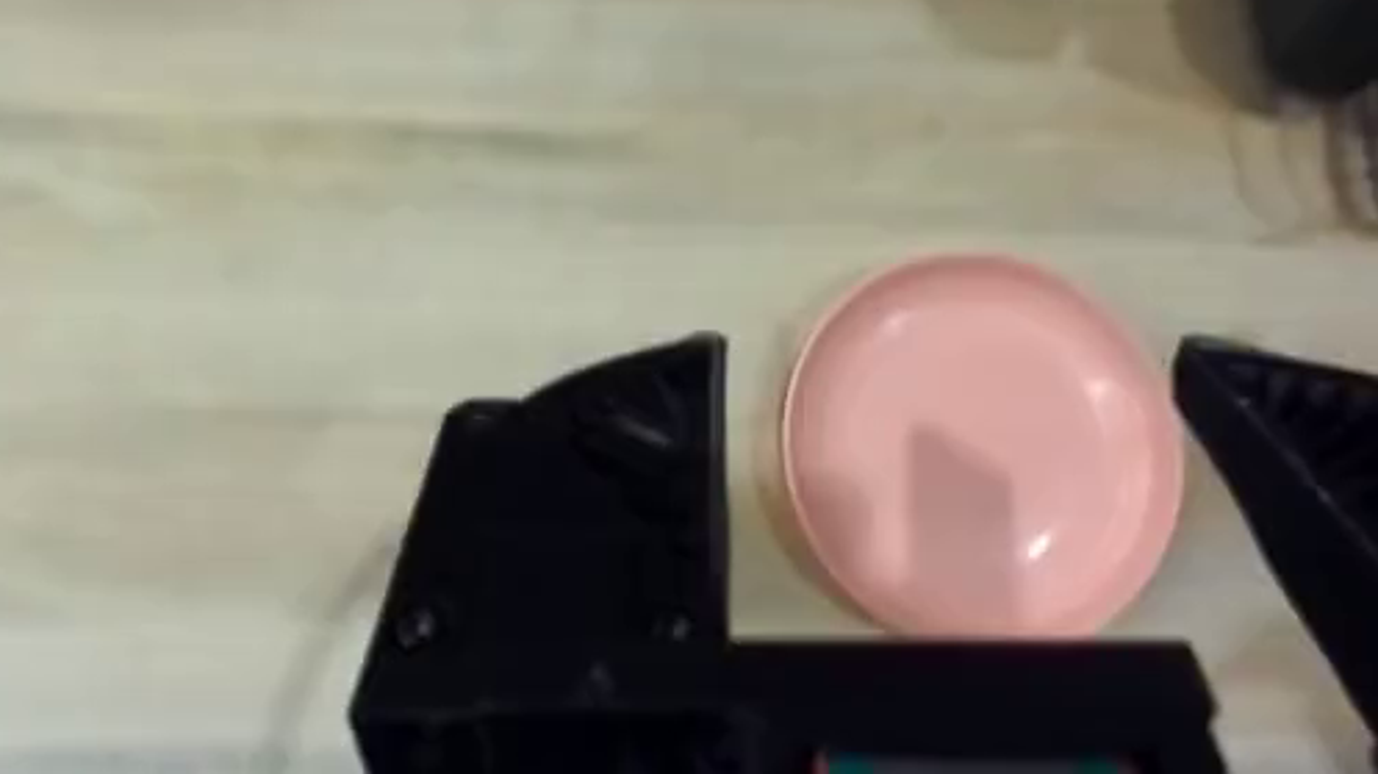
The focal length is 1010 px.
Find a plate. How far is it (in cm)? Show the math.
Pixel: (977, 442)
Edge pixels: (780, 445), (1182, 445)
Apparent span = 1182 - 780 = 402 px
Real span: about 18.5 cm
Depth = focal length * real span / apparent span = 1010 * 18.5 / 402 = 46.5 cm
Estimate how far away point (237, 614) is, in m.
0.419
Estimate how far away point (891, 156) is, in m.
0.503
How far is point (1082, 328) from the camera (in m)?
0.483
